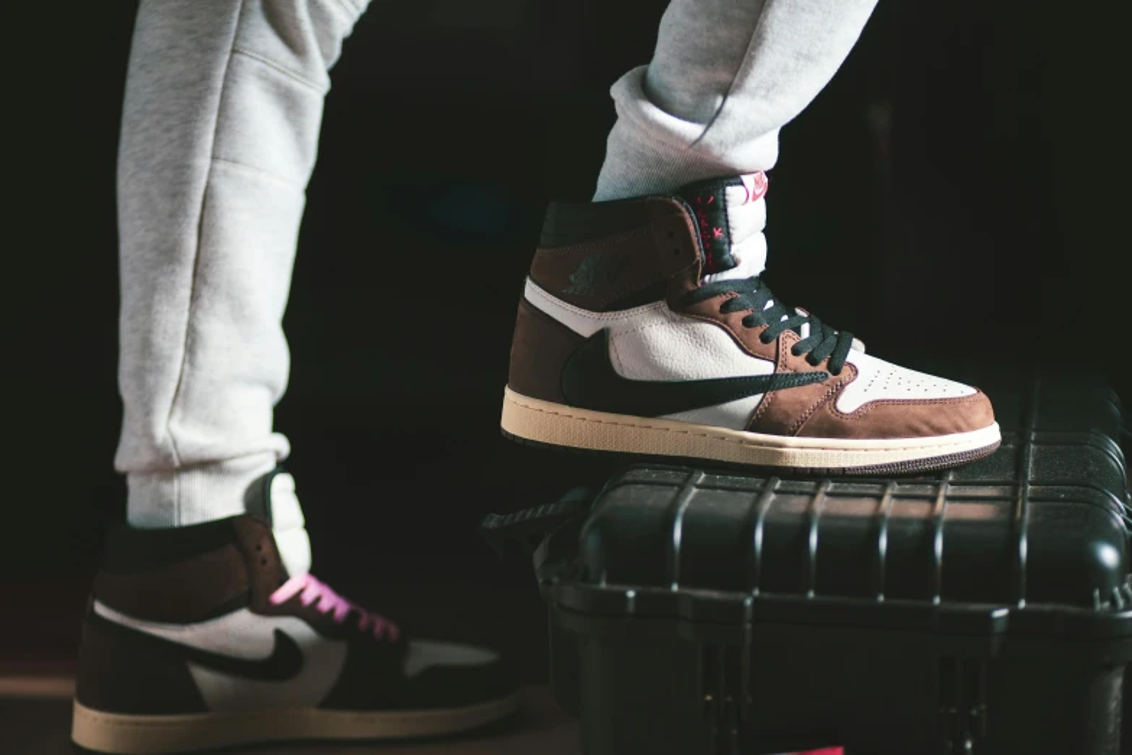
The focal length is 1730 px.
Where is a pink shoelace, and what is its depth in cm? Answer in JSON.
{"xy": [334, 605], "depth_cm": 117.7}
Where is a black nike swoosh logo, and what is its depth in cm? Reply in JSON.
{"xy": [659, 395], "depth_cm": 107.2}
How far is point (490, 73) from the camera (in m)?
1.550
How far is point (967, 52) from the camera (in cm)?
154.0
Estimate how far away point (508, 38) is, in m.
1.543
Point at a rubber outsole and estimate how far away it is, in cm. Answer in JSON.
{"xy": [730, 441], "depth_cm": 106.4}
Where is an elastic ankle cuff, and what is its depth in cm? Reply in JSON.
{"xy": [194, 492], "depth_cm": 112.7}
